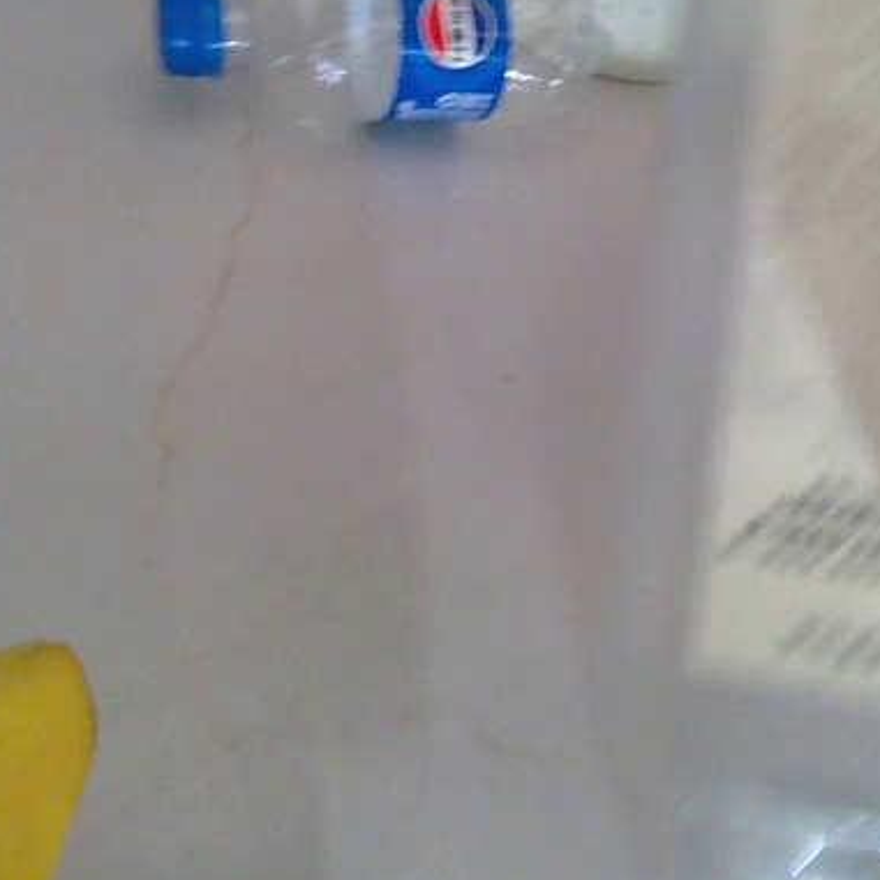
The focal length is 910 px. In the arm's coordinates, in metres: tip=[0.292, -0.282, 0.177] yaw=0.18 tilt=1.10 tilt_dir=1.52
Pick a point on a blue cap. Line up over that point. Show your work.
Blue cap: pixel (190, 5)
Going straight down, the gripper lands at: (279, 847)
Offset right in the picture ~ -0.069 m
Offset up in the picture ~ 0.222 m
Picture right, in the arm's axes = (cos(yaw), sin(yaw)) = (cos(0.18), sin(0.18)) = (0.984, 0.179)
Picture up, in the arm's axes = (-sin(yaw), cos(yaw)) = (-0.179, 0.984)
Move = offset right * picture right + offset up * picture up = -0.069 * (0.984, 0.179) + 0.222 * (-0.179, 0.984) = (-0.108, 0.206) m
Goal = tip + move = (0.292, -0.282) + (-0.108, 0.206) = (0.184, -0.076) m
Distance to move = sqrt((-0.108)**2 + 0.206**2) = 0.233 m
Lined up before the move (within 0.02 m)? 0.233 >= 0.02, so no
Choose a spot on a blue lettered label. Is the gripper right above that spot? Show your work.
Blue lettered label: pixel (458, 15)
Going straight down, the gripper lands at: (279, 847)
Offset right in the picture ~ 0.013 m
Offset up in the picture ~ 0.243 m
Picture right, in the arm's axes = (cos(yaw), sin(yaw)) = (cos(0.18), sin(0.18)) = (0.984, 0.179)
Picture up, in the arm's axes = (-sin(yaw), cos(yaw)) = (-0.179, 0.984)
Move = offset right * picture right + offset up * picture up = 0.013 * (0.984, 0.179) + 0.243 * (-0.179, 0.984) = (-0.031, 0.241) m
Goal = tip + move = (0.292, -0.282) + (-0.031, 0.241) = (0.261, -0.041) m
Distance to move = sqrt((-0.031)**2 + 0.241**2) = 0.243 m
Lined up (within 0.02 m)? 0.243 >= 0.02, so no
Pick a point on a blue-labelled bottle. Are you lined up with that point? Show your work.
Blue-labelled bottle: pixel (375, 38)
Going straight down, the gripper lands at: (279, 847)
Offset right in the picture ~ -0.012 m (measured in the arm's xy plane; from this camera angle, the point appears right of the landing spot)
Offset up in the picture ~ 0.228 m
Picture right, in the arm's axes = (cos(yaw), sin(yaw)) = (cos(0.18), sin(0.18)) = (0.984, 0.179)
Picture up, in the arm's axes = (-sin(yaw), cos(yaw)) = (-0.179, 0.984)
Move = offset right * picture right + offset up * picture up = -0.012 * (0.984, 0.179) + 0.228 * (-0.179, 0.984) = (-0.053, 0.222) m
Goal = tip + move = (0.292, -0.282) + (-0.053, 0.222) = (0.239, -0.060) m
Distance to move = sqrt((-0.053)**2 + 0.222**2) = 0.228 m
Lined up (within 0.02 m)? 0.228 >= 0.02, so no
